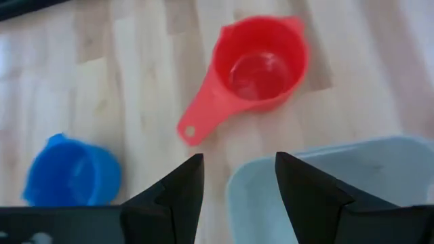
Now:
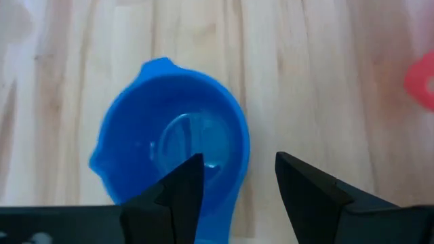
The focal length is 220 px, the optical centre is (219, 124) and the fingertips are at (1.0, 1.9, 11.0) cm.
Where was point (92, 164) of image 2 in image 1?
[24, 195]
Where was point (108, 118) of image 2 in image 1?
[32, 169]
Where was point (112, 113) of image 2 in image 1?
[35, 166]
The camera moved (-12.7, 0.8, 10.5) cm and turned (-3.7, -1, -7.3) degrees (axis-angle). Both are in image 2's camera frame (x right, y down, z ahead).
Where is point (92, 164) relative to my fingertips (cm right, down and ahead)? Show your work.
Match in image 1: (24, 195)
Lens distortion: small
Without the rotation = (24, 195) rotated by (3.7, 1, 7.3) degrees = (27, 155)
Disparity in x = 27 - 92 = -65 px
Pixels from centre = 27 - 219 = -192 px
Depth = (focal length · move right - pixels from centre · move ahead) / disparity = (220 · (-12.7) - (-192) · 10.5) / (-65) = (-2794 - (-2016)) / (-65) = -778 / (-65) = 12.0 cm
Right of the camera = (x - centre x) · depth / focal length = (92 - 219) · 12.0 / 220 = -6.9 cm
Down from the camera = (y - centre y) · depth / focal length = (164 - 124) · 12.0 / 220 = 2.2 cm
From the fingertips = (right, down, depth) - fingertips = (-6.9, 2.2, 12.0) - (1.0, 1.9, 11.0) = (-7.9, 0.3, 1.0) cm
Would closing now pinch that exact spot? no
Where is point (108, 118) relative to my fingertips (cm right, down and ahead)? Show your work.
Match in image 1: (32, 169)
Lens distortion: small
Without the rotation = (32, 169) rotated by (3.7, 1, 7.3) degrees = (37, 131)
Disparity in x = 37 - 108 = -71 px
Pixels from centre = 37 - 219 = -182 px
Depth = (focal length · move right - pixels from centre · move ahead) / disparity = (220 · (-12.7) - (-182) · 10.5) / (-71) = (-2794 - (-1911)) / (-71) = -883 / (-71) = 12.4 cm
Right of the camera = (x - centre x) · depth / focal length = (108 - 219) · 12.4 / 220 = -6.3 cm
Down from the camera = (y - centre y) · depth / focal length = (118 - 124) · 12.4 / 220 = -0.3 cm
From the fingertips = (right, down, depth) - fingertips = (-6.3, -0.3, 12.4) - (1.0, 1.9, 11.0) = (-7.3, -2.2, 1.4) cm
Would closing now pinch that exact spot? no
